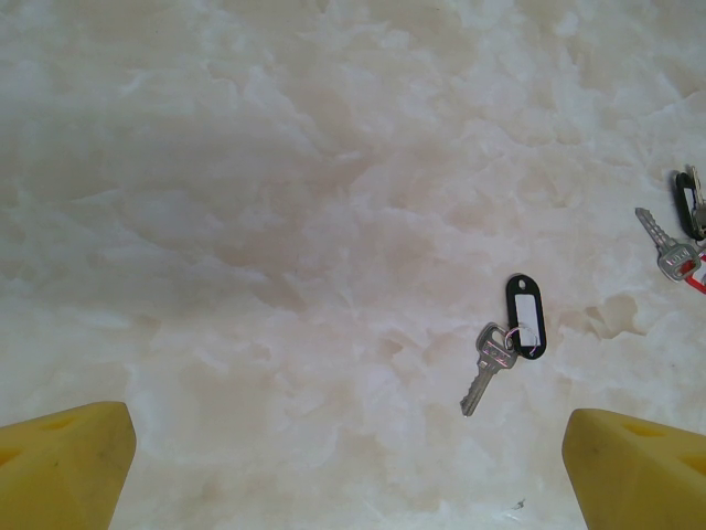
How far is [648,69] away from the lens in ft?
1.030

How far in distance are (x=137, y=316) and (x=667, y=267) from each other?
323 millimetres

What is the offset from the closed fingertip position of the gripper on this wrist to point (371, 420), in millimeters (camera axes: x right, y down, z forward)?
(12, 43, 126)

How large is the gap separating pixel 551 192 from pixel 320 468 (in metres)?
0.212

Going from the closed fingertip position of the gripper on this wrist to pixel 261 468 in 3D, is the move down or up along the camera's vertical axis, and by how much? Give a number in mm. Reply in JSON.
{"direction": "down", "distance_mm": 60}

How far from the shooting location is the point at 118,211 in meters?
0.210

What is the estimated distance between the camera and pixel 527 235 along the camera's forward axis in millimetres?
263

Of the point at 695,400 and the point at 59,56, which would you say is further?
the point at 695,400

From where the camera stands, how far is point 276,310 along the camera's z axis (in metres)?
0.219

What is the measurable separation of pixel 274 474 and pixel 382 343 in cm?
8.2

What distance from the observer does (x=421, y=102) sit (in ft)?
0.860

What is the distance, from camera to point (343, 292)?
0.229m

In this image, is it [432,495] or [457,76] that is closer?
[432,495]

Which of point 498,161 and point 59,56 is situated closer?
point 59,56

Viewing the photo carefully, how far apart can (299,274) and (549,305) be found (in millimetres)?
150

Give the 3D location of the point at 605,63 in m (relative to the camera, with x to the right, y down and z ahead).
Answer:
(0.184, -0.145, 0.305)

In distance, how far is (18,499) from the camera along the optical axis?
6.4 cm

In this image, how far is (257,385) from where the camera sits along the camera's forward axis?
0.210 m

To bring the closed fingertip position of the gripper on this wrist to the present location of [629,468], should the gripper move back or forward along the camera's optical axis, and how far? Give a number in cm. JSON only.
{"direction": "back", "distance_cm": 1.9}

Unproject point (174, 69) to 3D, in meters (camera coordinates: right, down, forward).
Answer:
(-0.091, -0.106, 0.229)

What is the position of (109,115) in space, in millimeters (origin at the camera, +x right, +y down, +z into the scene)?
(-119, -77, 217)

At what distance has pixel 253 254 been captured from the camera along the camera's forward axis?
221 mm

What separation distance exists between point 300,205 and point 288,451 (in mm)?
123

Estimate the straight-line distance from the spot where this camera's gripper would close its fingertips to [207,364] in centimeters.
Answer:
13.1

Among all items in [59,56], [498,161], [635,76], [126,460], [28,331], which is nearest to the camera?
[126,460]

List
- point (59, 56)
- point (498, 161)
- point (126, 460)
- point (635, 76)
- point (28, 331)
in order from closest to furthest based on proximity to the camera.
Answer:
point (126, 460) → point (28, 331) → point (59, 56) → point (498, 161) → point (635, 76)

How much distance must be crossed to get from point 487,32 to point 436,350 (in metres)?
0.211
